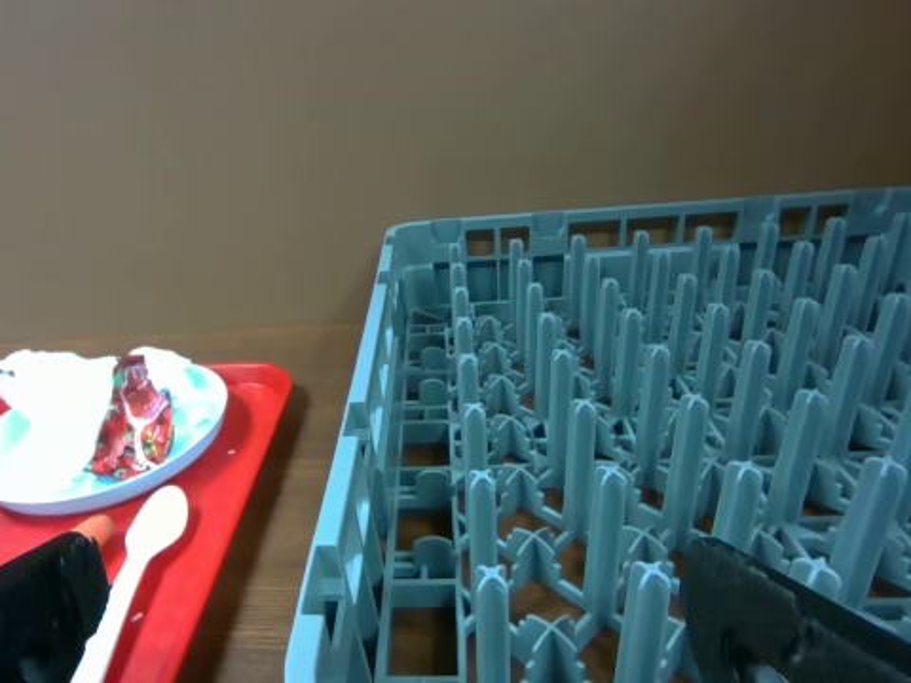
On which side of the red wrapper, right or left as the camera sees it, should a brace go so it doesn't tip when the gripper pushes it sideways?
left
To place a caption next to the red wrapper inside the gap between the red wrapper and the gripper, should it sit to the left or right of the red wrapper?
right
